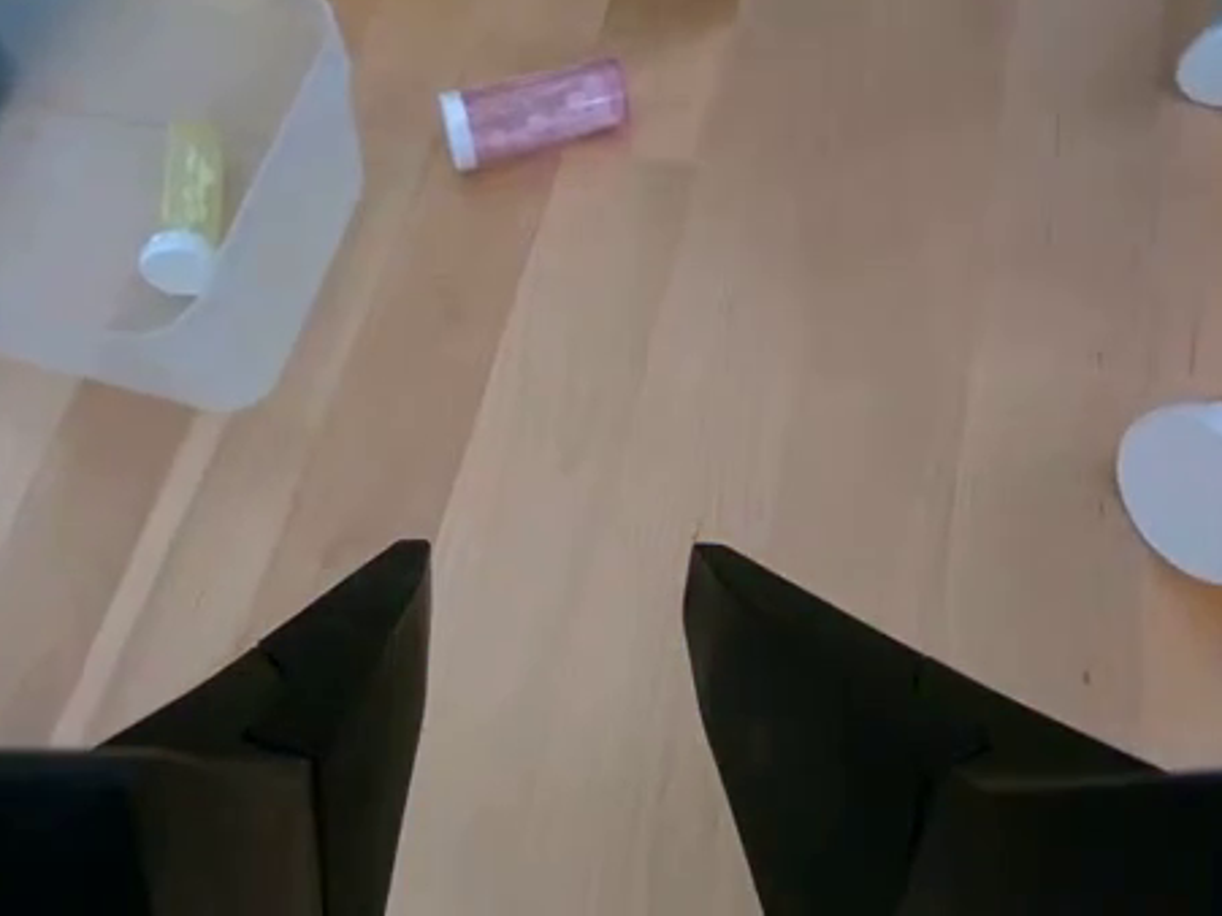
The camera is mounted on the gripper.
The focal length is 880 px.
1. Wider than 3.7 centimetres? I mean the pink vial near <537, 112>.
no
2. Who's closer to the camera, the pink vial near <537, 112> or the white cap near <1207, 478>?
It looks like the white cap is nearer.
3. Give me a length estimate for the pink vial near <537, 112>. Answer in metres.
Probably 0.062 metres.
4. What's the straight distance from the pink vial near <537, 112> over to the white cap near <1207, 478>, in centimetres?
Roughly 21.8 centimetres in a straight line.
